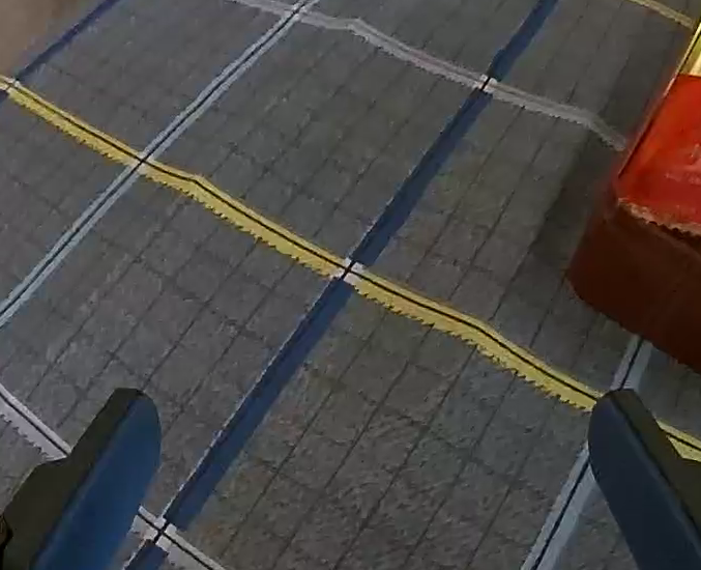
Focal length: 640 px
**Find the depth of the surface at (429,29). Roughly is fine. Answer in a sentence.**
It's about 28cm away.

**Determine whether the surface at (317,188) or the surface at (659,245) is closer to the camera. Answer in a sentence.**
The closer one is the surface at (659,245).

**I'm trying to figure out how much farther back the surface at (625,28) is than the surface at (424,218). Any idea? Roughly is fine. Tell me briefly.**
About 5cm further away.

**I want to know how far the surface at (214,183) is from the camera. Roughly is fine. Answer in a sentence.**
That's 25cm.

